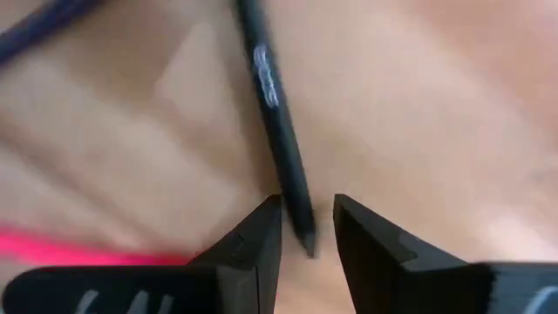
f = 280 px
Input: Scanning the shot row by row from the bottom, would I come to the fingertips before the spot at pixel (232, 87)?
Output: yes
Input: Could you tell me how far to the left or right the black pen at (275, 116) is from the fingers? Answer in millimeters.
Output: 14 millimeters left
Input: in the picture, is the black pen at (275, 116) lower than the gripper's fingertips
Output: no
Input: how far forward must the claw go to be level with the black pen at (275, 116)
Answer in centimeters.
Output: 1 centimeter
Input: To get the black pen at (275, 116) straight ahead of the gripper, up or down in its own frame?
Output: up
